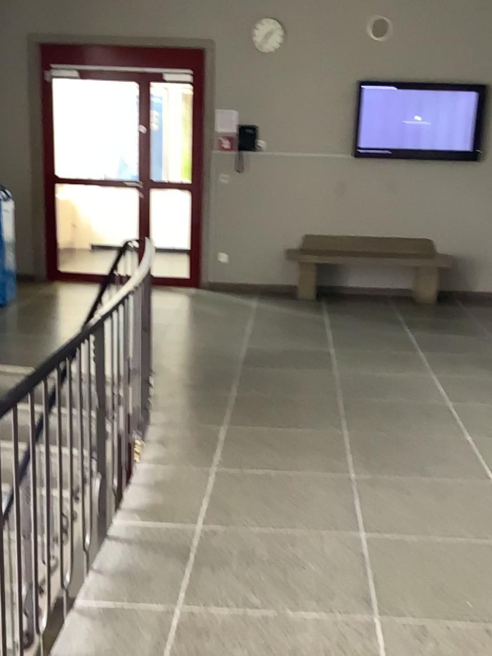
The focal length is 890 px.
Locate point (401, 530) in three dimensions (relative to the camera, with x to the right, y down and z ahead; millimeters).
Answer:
(659, 854, 3739)

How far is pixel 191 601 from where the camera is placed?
310 cm

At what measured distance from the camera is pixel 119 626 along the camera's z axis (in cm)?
294

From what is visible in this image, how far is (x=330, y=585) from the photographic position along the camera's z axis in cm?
325

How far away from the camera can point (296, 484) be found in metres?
4.21

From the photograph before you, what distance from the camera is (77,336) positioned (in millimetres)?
3237

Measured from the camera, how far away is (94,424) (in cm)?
339

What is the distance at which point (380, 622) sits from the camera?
9.81ft

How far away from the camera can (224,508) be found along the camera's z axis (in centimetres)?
390

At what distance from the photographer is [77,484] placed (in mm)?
3165
